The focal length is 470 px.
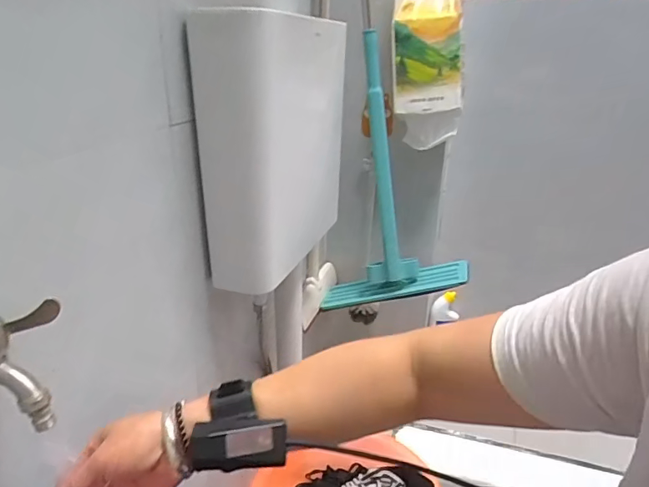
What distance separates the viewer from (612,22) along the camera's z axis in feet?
3.425

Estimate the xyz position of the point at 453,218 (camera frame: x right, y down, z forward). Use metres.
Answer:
(0.375, -0.073, 1.363)

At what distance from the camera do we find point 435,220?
1.354m

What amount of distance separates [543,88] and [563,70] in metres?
0.055

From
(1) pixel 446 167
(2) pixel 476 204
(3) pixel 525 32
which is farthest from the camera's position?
(2) pixel 476 204

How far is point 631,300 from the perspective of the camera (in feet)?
0.814

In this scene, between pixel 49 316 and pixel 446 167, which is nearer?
pixel 49 316

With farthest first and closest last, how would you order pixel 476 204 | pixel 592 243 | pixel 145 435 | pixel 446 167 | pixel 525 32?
pixel 592 243 → pixel 476 204 → pixel 446 167 → pixel 525 32 → pixel 145 435

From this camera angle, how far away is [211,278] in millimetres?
686

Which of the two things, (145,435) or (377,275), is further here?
(377,275)

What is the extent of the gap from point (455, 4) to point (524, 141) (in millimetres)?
466

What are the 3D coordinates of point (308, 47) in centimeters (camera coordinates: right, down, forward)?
(-2.4, -30.1, 71.9)

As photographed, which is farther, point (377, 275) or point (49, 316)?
point (377, 275)

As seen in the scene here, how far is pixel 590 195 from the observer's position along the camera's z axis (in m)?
1.393

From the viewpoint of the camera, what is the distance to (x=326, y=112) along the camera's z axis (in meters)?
0.884

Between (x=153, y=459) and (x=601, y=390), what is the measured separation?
0.320 metres

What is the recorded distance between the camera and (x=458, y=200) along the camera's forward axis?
1320 mm

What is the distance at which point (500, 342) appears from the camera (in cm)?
31.4

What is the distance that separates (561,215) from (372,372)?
130.0 centimetres

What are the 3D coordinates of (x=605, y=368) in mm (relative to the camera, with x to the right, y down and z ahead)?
(153, 68, 256)

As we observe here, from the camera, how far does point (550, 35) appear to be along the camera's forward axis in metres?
1.034

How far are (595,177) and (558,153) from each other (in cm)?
16.8
